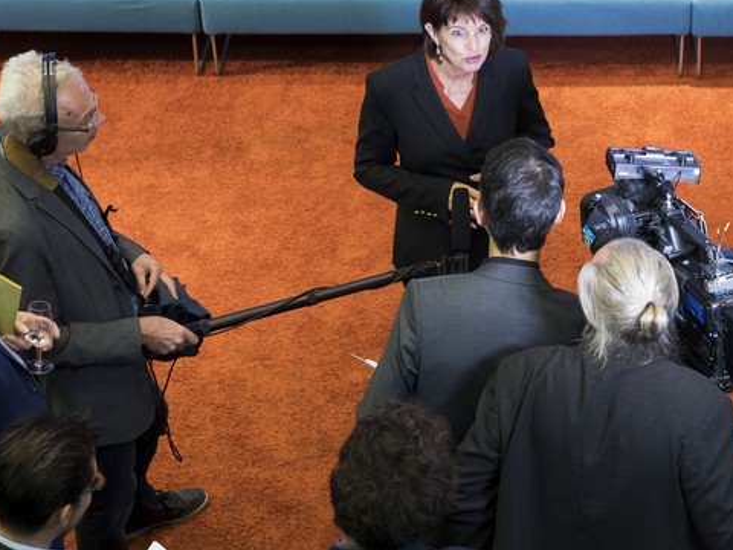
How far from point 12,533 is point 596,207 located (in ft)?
4.81

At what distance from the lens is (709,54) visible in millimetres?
6445

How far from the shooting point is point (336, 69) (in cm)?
654

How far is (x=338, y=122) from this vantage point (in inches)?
243

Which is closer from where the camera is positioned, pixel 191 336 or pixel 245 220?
pixel 191 336

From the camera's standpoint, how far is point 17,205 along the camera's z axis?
11.2ft

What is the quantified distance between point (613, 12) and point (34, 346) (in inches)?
138

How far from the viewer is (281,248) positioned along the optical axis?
551 centimetres

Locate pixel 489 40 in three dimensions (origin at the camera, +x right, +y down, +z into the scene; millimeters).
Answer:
(322, -615, 3893)

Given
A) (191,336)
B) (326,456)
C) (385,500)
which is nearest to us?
(385,500)

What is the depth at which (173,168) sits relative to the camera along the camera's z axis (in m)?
5.95

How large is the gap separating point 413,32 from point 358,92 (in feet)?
1.30

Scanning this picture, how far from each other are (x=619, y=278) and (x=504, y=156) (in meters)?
0.54

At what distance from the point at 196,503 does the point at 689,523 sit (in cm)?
202

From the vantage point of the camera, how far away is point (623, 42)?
661 centimetres

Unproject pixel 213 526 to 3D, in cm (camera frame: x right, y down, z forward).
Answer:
(-45, 74, 443)

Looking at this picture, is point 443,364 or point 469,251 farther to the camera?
point 469,251

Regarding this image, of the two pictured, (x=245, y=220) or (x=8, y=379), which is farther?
(x=245, y=220)

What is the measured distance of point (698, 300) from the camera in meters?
3.00

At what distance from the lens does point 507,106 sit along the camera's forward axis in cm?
406

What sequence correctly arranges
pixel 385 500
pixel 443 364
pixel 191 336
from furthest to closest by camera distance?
pixel 191 336, pixel 443 364, pixel 385 500

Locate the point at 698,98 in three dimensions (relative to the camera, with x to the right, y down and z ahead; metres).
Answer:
(1.38, -0.74, 6.14)

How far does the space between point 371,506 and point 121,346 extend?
1355 mm
